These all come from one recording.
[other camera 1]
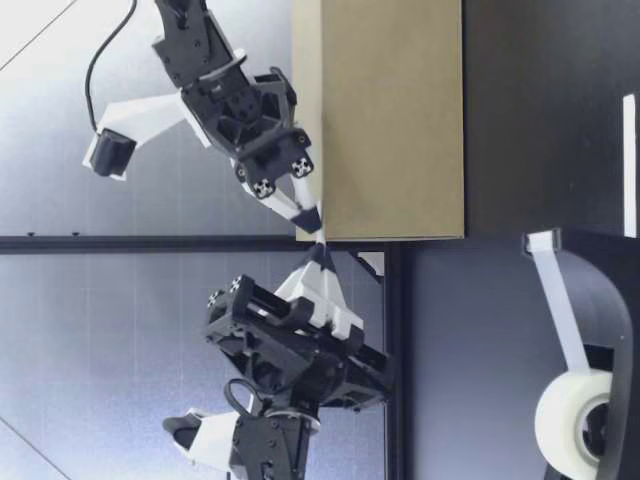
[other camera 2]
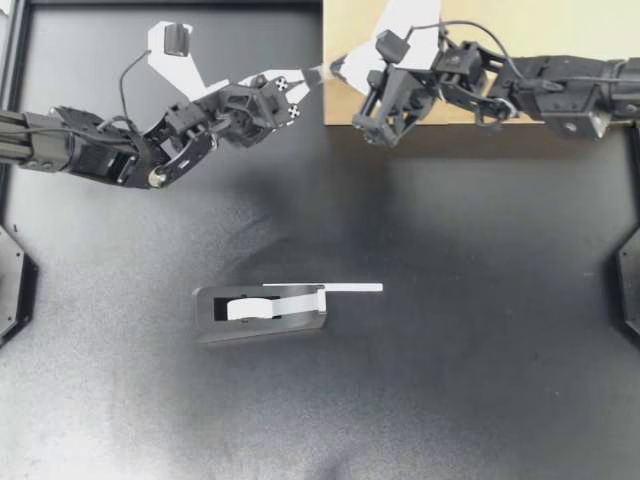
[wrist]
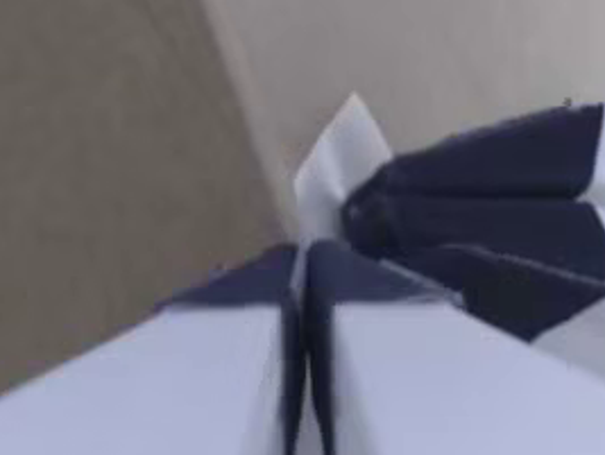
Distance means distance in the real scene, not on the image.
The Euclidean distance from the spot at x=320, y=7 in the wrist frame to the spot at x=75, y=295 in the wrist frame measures fifty-one millimetres.
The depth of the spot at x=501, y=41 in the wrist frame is two hundred fifty-one millimetres.
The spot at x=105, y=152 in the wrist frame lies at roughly one hundred seventy-five millimetres from the camera.
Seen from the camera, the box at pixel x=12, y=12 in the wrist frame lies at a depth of one hundred eighty-two millimetres.
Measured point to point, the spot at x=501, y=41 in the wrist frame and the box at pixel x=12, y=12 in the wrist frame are ninety-nine millimetres apart.
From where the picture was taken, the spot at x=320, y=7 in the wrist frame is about one hundred ninety-four millimetres away.
